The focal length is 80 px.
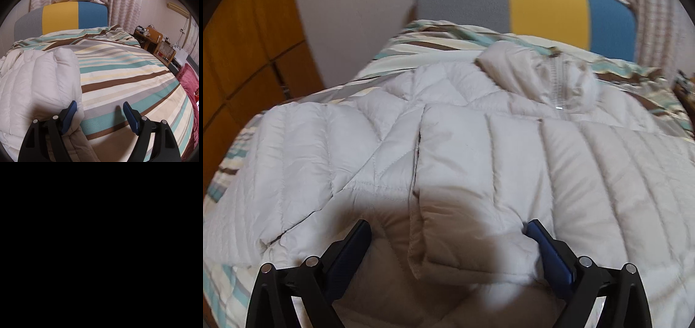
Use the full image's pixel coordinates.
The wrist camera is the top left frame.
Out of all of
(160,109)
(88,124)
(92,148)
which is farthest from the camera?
(160,109)

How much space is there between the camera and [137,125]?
6.5 cm

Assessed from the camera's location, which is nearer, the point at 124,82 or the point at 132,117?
the point at 132,117

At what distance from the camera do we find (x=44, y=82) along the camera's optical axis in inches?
3.36

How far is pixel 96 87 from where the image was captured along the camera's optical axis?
14.7cm

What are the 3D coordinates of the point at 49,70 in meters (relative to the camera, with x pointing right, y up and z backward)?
(-0.075, 0.019, -0.097)

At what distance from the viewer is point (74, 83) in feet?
0.370

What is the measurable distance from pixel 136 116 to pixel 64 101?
93 millimetres

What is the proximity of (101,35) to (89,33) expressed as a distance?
12.1 cm

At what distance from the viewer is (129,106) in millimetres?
98

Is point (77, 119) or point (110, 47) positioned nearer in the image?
point (77, 119)

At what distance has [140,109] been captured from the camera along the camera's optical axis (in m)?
0.126

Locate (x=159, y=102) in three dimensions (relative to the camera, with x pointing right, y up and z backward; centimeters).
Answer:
(14.6, -4.6, -14.1)

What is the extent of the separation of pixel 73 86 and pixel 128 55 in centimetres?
19.8

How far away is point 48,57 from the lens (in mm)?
107

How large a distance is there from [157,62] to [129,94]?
11.89 inches

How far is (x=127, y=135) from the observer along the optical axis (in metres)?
0.093
